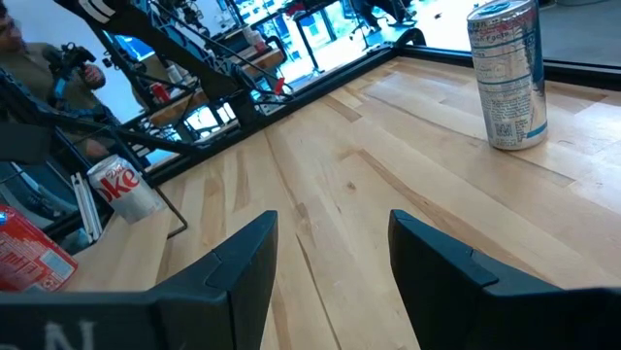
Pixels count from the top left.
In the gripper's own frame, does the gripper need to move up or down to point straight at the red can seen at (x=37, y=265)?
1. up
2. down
2

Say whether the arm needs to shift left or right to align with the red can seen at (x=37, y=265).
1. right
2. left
2

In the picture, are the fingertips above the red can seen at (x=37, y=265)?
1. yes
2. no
1

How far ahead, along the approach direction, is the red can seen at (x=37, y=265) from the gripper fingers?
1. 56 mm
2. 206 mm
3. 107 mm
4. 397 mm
2

